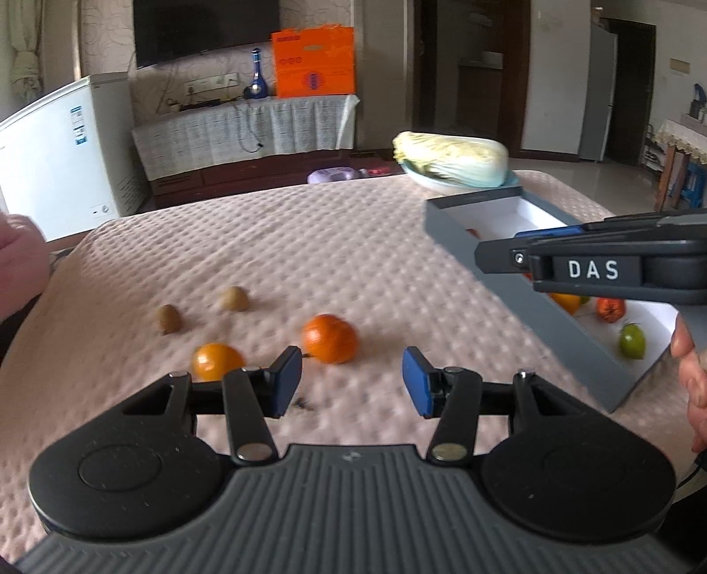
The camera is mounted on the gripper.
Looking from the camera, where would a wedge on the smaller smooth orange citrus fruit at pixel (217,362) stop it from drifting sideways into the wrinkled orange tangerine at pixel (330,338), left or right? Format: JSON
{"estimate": "right"}
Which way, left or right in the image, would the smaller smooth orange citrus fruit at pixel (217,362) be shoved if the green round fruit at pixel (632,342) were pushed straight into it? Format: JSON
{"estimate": "left"}
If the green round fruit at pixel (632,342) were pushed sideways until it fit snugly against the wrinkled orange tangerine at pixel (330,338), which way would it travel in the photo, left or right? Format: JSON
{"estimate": "left"}
